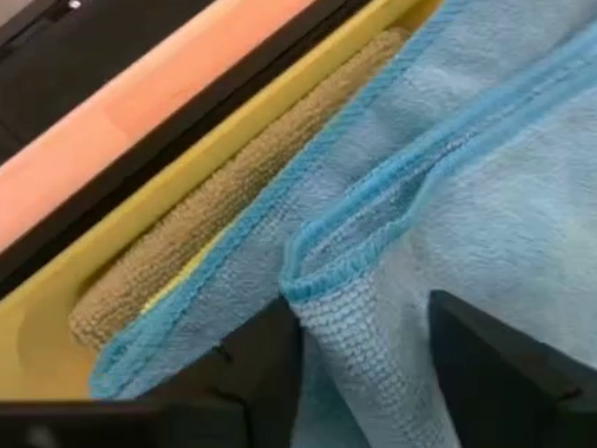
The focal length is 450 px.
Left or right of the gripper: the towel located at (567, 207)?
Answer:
Right
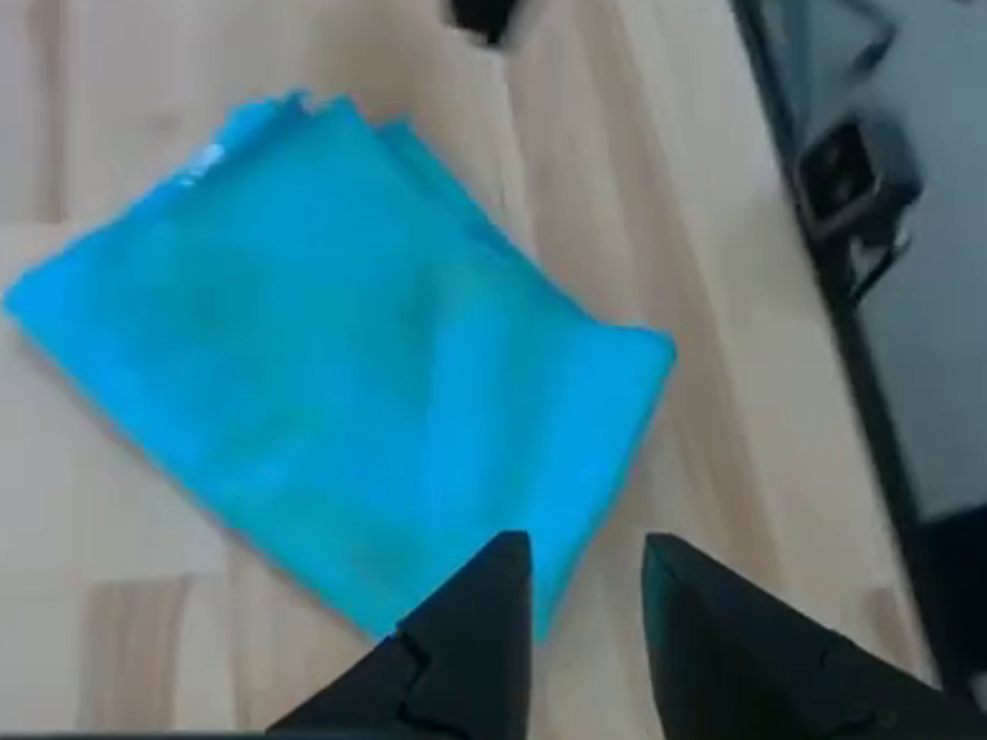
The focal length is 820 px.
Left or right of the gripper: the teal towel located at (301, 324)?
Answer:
Left
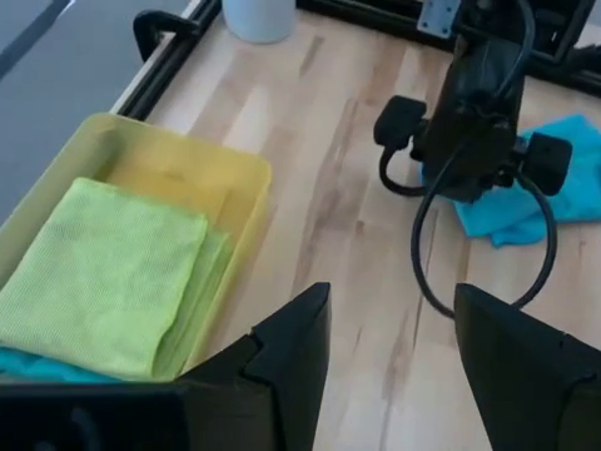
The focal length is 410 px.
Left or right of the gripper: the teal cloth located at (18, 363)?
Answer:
Left
